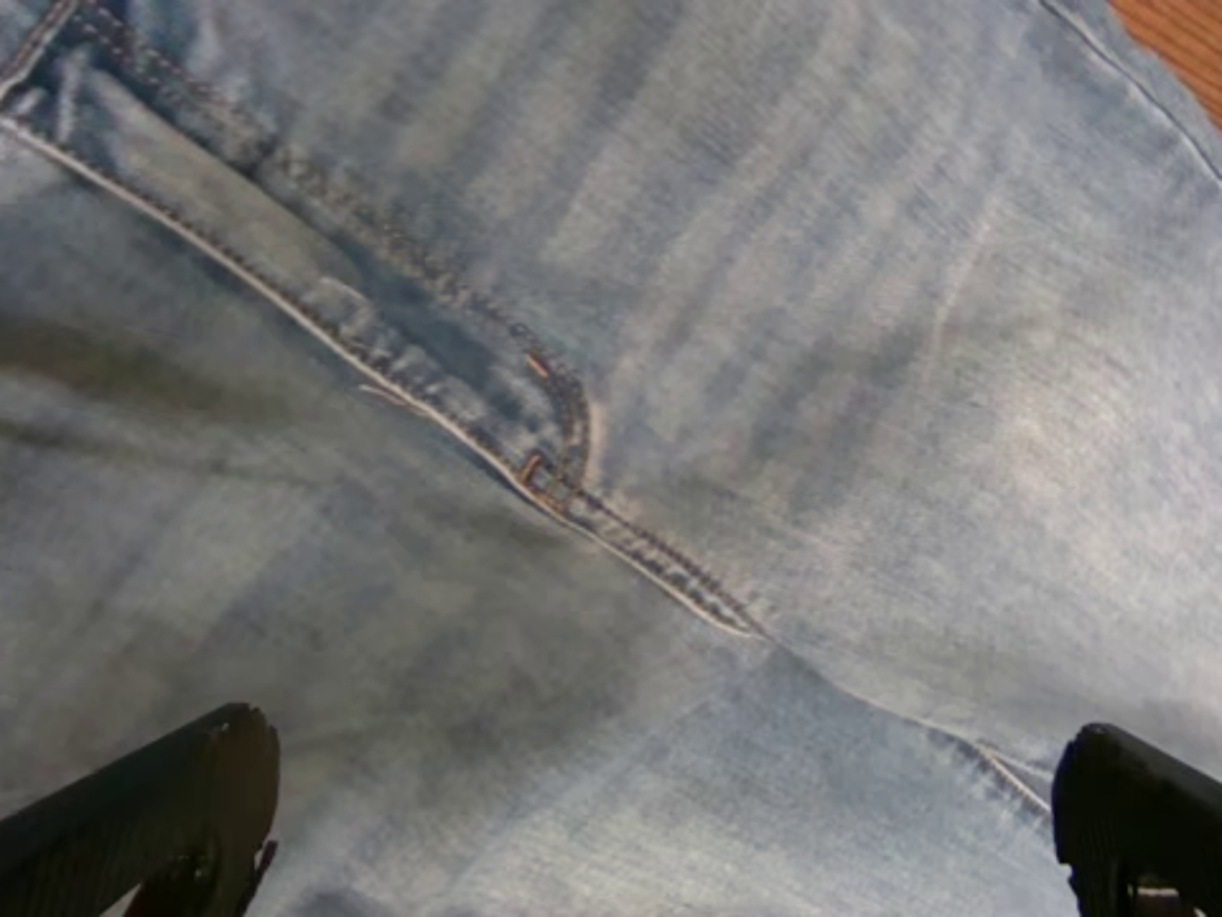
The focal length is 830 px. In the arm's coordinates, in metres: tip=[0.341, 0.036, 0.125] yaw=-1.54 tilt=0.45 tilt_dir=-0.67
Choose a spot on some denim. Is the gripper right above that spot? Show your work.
Denim: at (696, 406)
Going straight down, the gripper lands at: (518, 528)
Offset right in the image ≈ 0.049 m
Offset up in the image ≈ 0.033 m
Image right, in the arm's axes = (cos(yaw), sin(yaw)) = (cos(-1.54), sin(-1.54)) = (0.031, -1.000)
Image up, in the arm's axes = (-sin(yaw), cos(yaw)) = (1.000, 0.031)
Move = offset right × image right + offset up × image up = 0.049 × (0.031, -1.000) + 0.033 × (1.000, 0.031) = (0.035, -0.048) m
Target = tip + move = (0.341, 0.036) + (0.035, -0.048) = (0.376, -0.012) m
Length of the move = √(0.035² + (-0.048)²) = 0.059 m
Lined up (within 0.02 m)? 0.059 ≥ 0.02, so no
